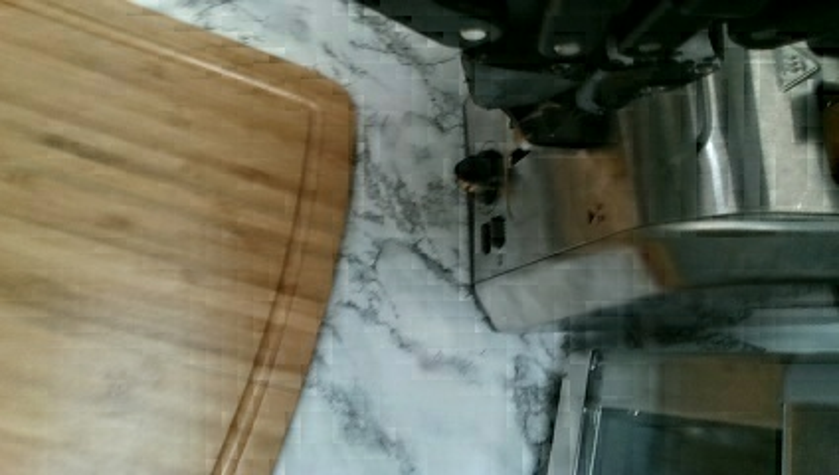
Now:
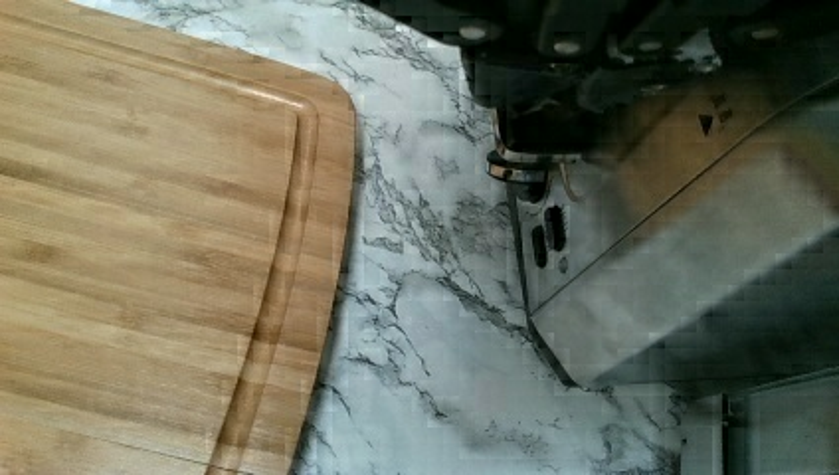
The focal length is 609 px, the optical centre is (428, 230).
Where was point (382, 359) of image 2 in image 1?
[365, 304]
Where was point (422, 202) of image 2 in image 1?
[400, 183]
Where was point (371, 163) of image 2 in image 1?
[362, 148]
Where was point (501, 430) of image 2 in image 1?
[445, 356]
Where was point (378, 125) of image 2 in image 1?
[370, 115]
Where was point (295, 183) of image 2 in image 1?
[307, 171]
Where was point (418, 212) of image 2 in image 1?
[397, 191]
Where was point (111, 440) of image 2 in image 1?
[181, 361]
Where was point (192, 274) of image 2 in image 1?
[231, 242]
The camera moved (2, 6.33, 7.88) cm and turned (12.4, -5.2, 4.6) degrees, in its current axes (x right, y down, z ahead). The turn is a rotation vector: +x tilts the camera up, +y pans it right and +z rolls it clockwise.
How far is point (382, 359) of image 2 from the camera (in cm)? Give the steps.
In image 1: (365, 304)
Lens distortion: small
With the camera's turn undone = (365, 304) rotated by (-12.4, 5.2, -4.6) degrees = (431, 446)
Shift in y = 446 - 359 = 87 px
Pixels from centre = 446 - 230 = 216 px
Depth = (focal length * move down - pixels from centre * move ahead) / shift = (609 * 6.33 - 216 * 7.88) / 87 = (3854.97 - 1702.08) / 87 = 2152.89 / 87 = 24.7 cm
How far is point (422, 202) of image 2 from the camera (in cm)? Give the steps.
In image 1: (400, 183)
Lens distortion: small
With the camera's turn undone = (400, 183) rotated by (-12.4, 5.2, -4.6) degrees = (457, 316)
Shift in y = 316 - 202 = 114 px
Pixels from centre = 316 - 230 = 86 px
Depth = (focal length * move down - pixels from centre * move ahead) / shift = (609 * 6.33 - 86 * 7.88) / 114 = (3854.97 - 677.68) / 114 = 3177.29 / 114 = 27.9 cm
